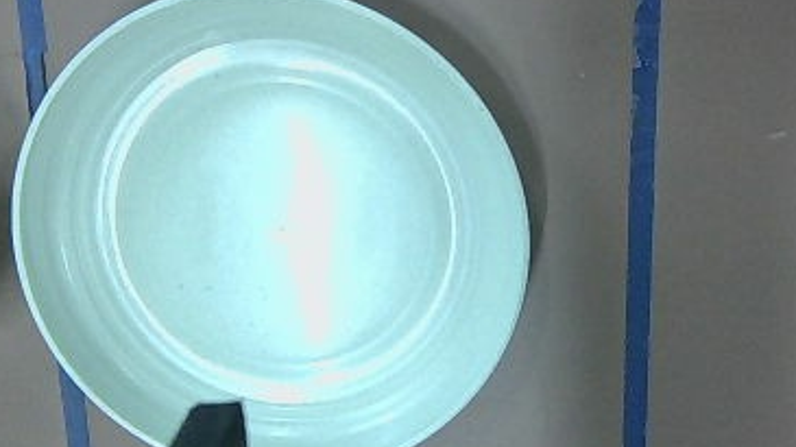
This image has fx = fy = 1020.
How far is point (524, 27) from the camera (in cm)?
39.1
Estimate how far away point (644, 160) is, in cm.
40.2
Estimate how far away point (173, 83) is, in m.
0.392
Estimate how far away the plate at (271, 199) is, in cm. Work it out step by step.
True size: about 19.8 cm
Opposite edges: (20, 153), (519, 303)
Apparent size = sqrt((519 - 20)^2 + (303 - 153)^2) = 521 px
Depth = focal length * true size / apparent size = 1020 * 19.8 / 521 = 38.8 cm
